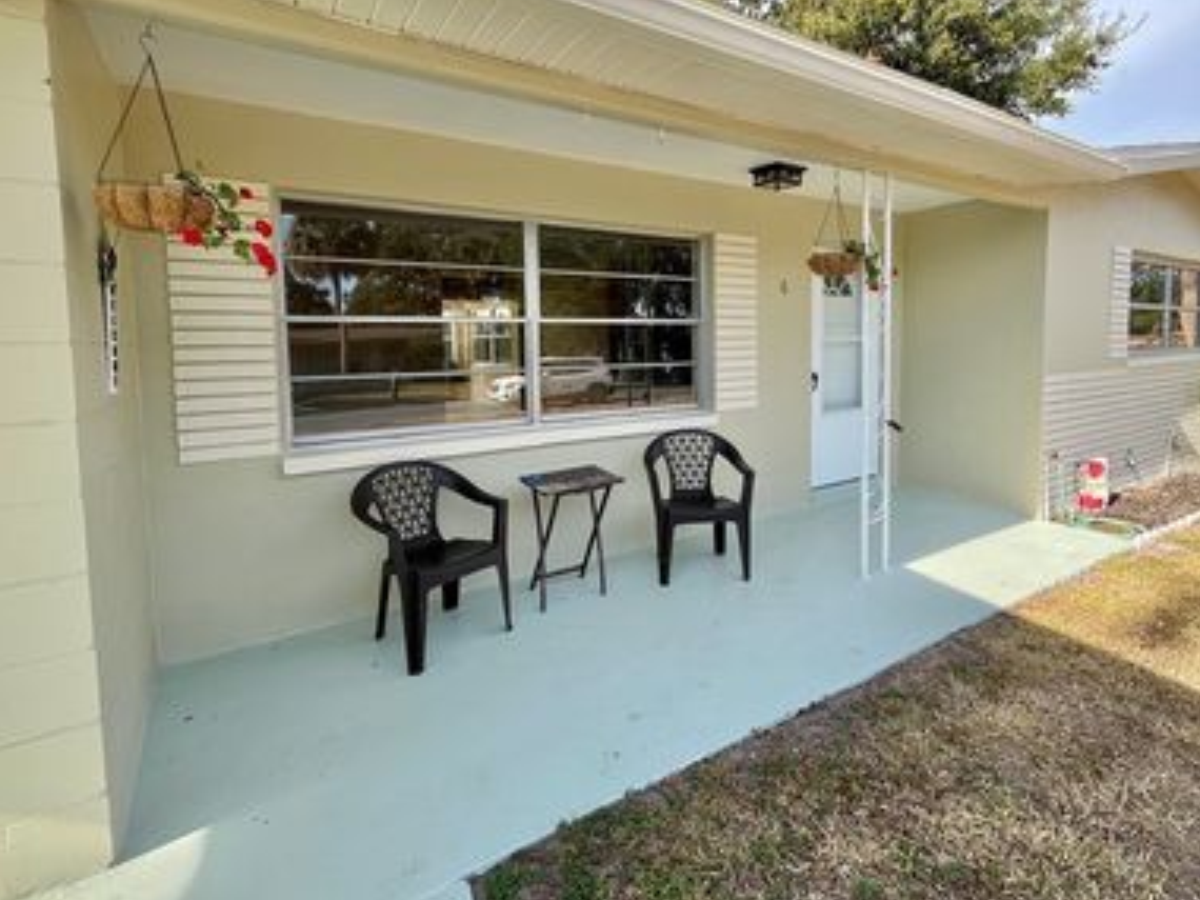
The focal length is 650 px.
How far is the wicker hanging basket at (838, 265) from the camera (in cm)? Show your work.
Opposite edges: (807, 264), (862, 264)
Actual size ~ 34.5 cm
Size in pixels = 862 - 807 = 55 px
Distance from the camera = focal length * actual size / size in pixels = 650 * 34.5 / 55 = 407.7 cm
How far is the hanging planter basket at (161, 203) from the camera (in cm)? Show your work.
Opposite edges: (97, 208), (214, 207)
Actual size ~ 36.2 cm
Size in pixels = sqrt((214 - 97)**2 + (208 - 207)**2) = 117 px
Distance from the camera = focal length * actual size / size in pixels = 650 * 36.2 / 117 = 201.1 cm
